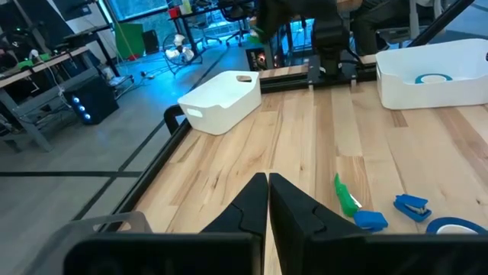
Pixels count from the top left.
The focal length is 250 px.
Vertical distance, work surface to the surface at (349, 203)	1.6 cm
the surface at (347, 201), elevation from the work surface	1.6 cm
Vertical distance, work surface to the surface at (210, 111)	6.6 cm
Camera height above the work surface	30.4 cm
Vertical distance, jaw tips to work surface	22.6 cm
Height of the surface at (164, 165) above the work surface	0.0 cm
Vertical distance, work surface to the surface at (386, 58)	6.7 cm
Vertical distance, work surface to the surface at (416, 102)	1.8 cm
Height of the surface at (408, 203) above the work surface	2.2 cm
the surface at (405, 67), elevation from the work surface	3.8 cm
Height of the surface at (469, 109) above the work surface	0.0 cm
